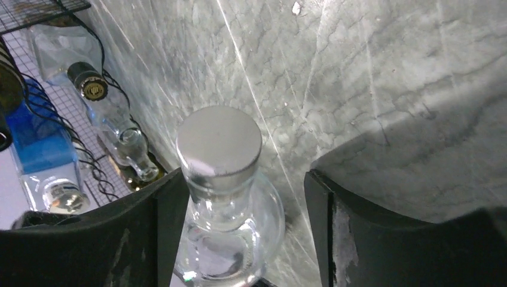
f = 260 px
How should I move, left or right, to get my gripper in line with the blue bottle? -> left
To grab the rack at (23, 13), do I steer left or right? -> left
The blue bottle — depth, in cm? Just the number. -> 30.6
Tell me how much farther the gripper must advance to line up with the rack at (23, 13). Report lengths in cm. Just the number. -> 22.1
